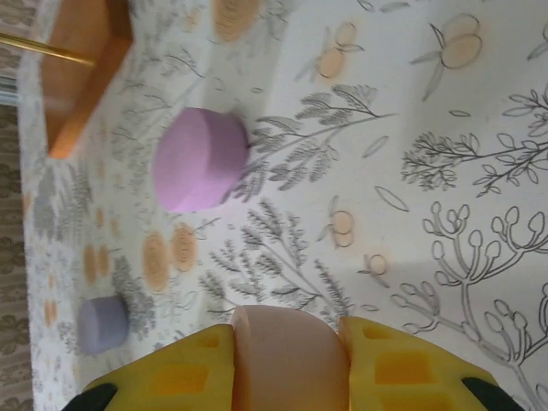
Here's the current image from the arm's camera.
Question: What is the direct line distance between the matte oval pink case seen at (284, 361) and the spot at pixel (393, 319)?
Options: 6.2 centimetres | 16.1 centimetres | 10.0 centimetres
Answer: 6.2 centimetres

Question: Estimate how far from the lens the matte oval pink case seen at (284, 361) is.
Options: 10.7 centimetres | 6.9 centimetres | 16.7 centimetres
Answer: 6.9 centimetres

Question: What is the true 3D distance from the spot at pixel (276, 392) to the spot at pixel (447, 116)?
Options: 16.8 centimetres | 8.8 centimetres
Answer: 8.8 centimetres

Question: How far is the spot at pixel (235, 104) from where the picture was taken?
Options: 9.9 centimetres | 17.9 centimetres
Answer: 17.9 centimetres

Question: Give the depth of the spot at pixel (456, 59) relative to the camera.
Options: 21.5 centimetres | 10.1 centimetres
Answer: 10.1 centimetres

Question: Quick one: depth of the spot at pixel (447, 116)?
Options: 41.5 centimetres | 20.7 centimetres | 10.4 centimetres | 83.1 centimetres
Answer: 10.4 centimetres

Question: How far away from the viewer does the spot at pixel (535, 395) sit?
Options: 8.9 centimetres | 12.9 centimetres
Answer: 8.9 centimetres

